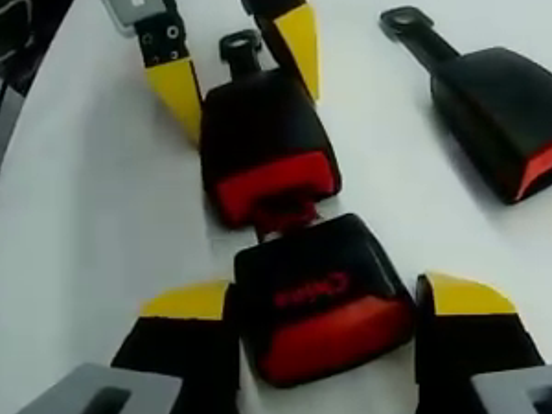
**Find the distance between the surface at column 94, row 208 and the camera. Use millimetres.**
181

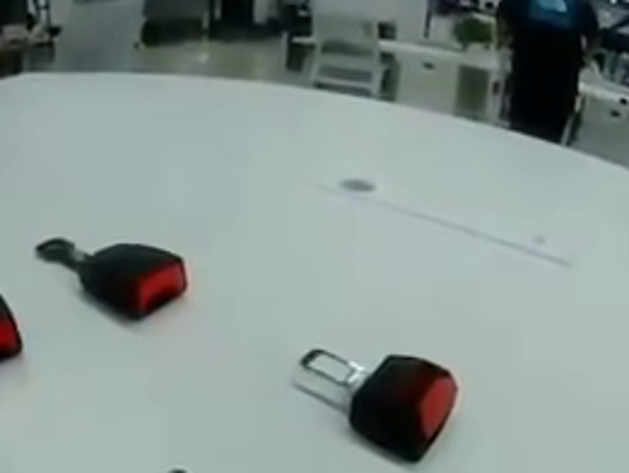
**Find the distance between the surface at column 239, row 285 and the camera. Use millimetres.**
385

